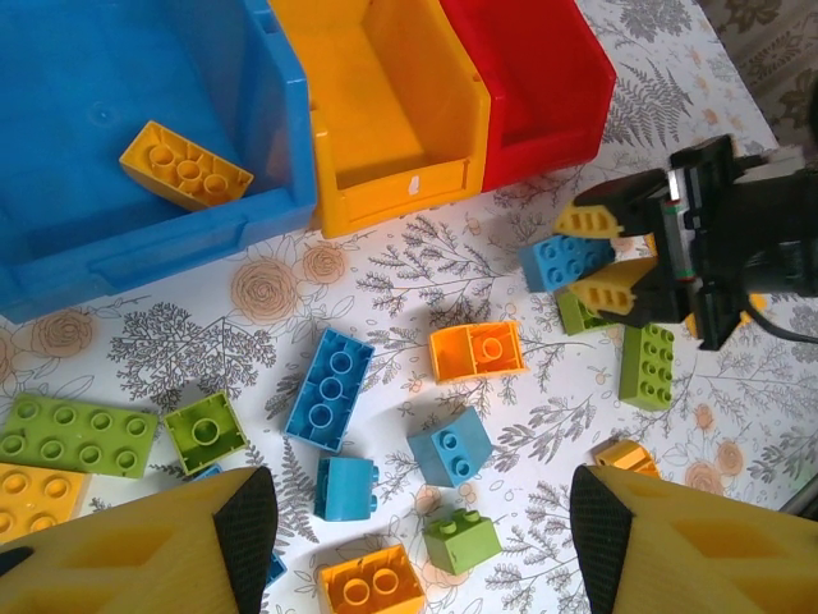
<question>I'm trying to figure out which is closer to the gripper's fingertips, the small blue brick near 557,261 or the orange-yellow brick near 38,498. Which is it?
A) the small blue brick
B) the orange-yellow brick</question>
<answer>B</answer>
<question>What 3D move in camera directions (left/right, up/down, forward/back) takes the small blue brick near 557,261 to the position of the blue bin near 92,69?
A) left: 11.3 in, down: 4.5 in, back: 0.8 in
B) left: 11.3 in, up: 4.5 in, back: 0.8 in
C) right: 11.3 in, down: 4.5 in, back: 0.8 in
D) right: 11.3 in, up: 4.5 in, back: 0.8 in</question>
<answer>B</answer>
